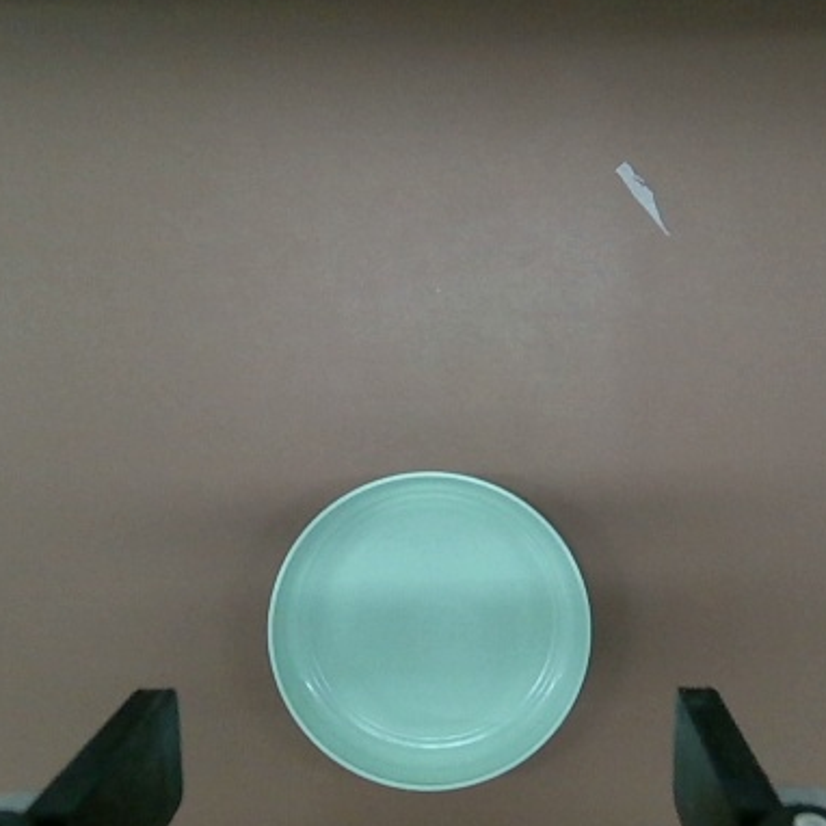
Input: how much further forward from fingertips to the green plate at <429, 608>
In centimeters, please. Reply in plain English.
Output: The forward offset of the green plate at <429, 608> from the gripper's fingertips along the tool axis is 36.5cm.
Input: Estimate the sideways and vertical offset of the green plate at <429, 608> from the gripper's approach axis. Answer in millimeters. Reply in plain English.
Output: In the gripper's own frame, pointing the fingers straight at the green plate at <429, 608> calls for a shift of 24mm to the left and 110mm down.
